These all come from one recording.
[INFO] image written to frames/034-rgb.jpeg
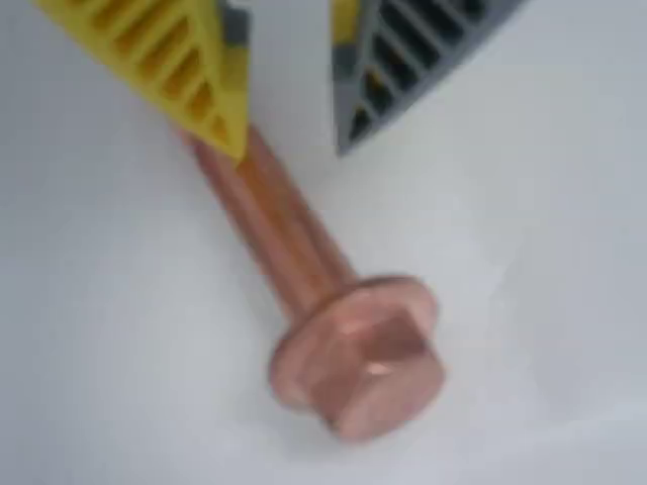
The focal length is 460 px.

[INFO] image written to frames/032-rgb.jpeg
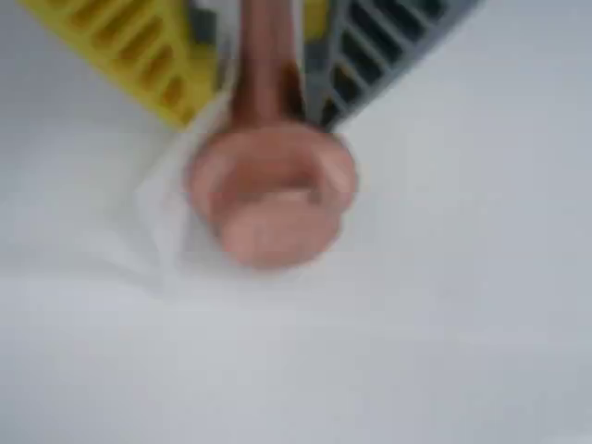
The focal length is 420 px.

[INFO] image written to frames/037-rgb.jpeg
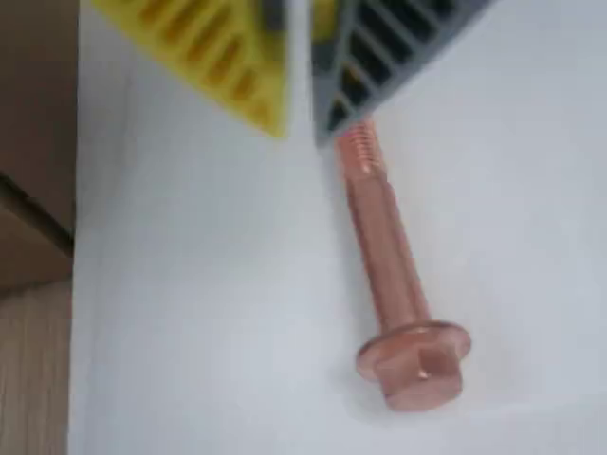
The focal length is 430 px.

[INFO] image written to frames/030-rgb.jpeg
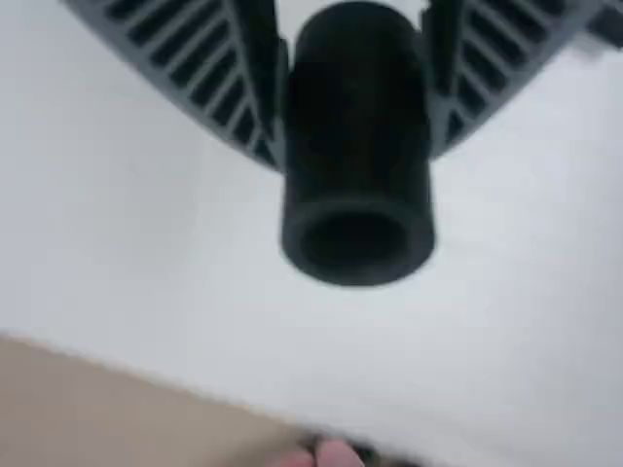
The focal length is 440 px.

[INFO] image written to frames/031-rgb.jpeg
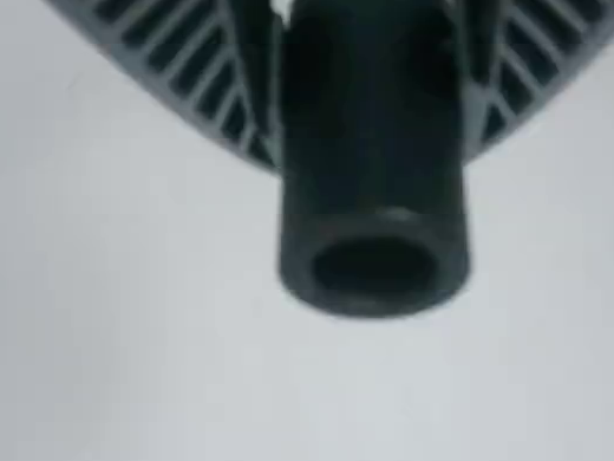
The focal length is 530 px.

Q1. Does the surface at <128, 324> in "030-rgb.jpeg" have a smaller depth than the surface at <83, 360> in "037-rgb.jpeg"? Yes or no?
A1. No.

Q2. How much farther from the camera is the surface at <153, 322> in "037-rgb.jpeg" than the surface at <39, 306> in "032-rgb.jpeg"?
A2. 3.3 cm.

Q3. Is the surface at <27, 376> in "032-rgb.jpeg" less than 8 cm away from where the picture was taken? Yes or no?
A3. No.

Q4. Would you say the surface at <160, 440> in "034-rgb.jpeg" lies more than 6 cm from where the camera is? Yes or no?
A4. Yes.

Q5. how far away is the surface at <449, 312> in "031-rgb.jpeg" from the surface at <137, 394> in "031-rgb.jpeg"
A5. 16.2 cm.

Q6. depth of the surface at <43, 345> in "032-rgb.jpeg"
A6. 15.3 cm.

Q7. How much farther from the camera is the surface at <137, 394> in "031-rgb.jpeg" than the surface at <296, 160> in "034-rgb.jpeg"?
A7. 13.7 cm.

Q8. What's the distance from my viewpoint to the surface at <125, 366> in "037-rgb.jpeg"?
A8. 17.6 cm.

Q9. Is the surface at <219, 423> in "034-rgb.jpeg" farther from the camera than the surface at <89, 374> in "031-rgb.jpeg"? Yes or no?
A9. No.

